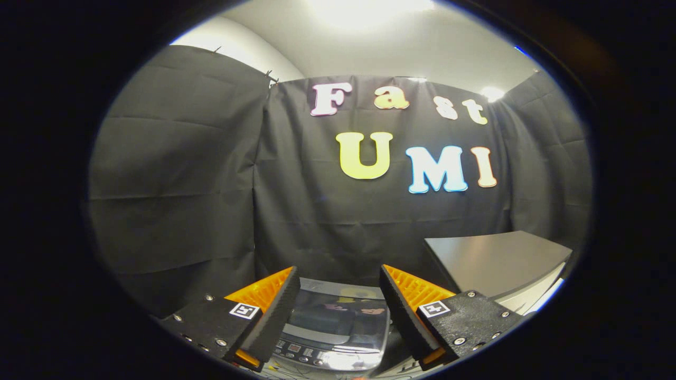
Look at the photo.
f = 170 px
As far as I can tell, the point at (x=242, y=130) is 791 millimetres from the camera.
The point at (x=340, y=166) appears at a camera distance of 954 millimetres.
Relative to the camera, the point at (x=367, y=256) sits at a depth of 918 millimetres.
